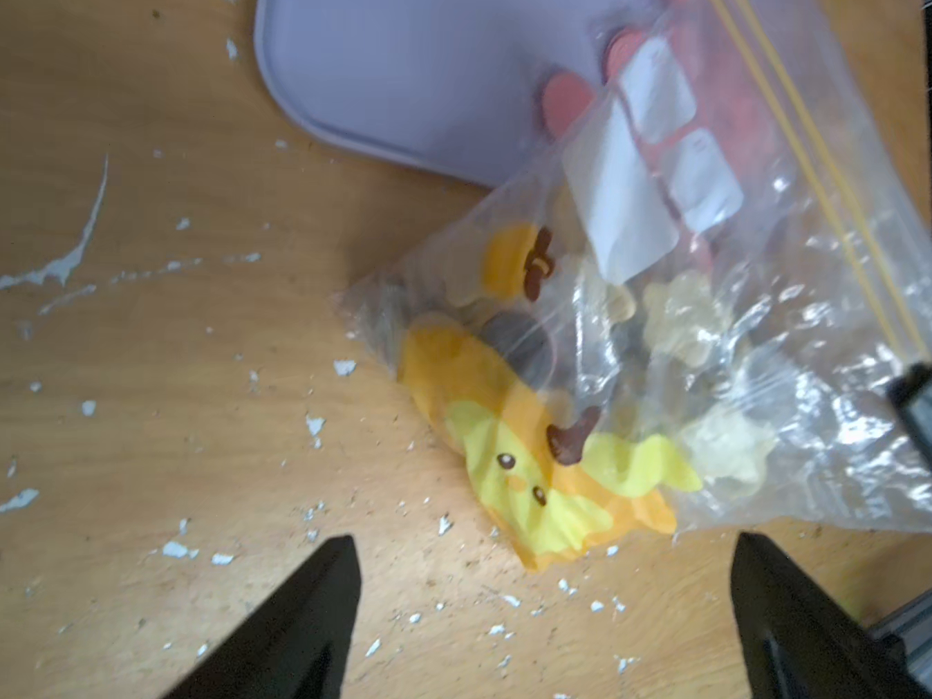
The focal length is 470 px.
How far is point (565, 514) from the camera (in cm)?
16.5
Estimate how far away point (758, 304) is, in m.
0.137
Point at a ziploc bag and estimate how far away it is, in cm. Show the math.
Position in the image: (651, 335)
Endpoints: (484, 506), (909, 200)
Span in pixels = √((909 − 484)² + (506 − 200)²) = 524 px
Actual span ≈ 16.4 cm
Distance = focal length × actual span / span in pixels = 470 × 16.4 / 524 = 14.7 cm
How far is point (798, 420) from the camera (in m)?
0.143
